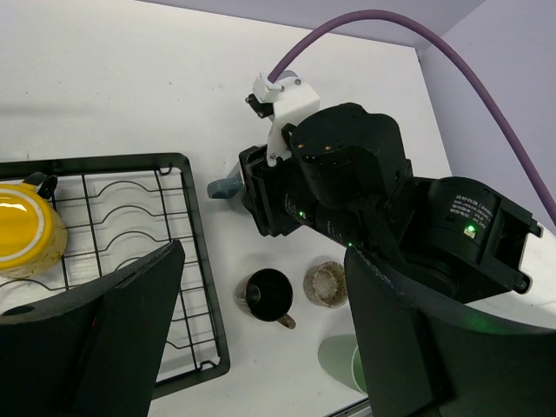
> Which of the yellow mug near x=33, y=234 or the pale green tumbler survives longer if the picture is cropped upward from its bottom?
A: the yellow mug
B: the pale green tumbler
A
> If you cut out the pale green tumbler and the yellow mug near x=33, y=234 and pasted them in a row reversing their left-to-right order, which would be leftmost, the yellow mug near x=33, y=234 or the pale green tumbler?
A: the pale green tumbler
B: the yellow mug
A
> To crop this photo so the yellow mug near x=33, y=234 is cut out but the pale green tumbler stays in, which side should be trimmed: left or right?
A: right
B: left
B
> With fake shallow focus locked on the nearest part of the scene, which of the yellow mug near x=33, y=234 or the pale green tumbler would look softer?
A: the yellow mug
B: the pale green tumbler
B
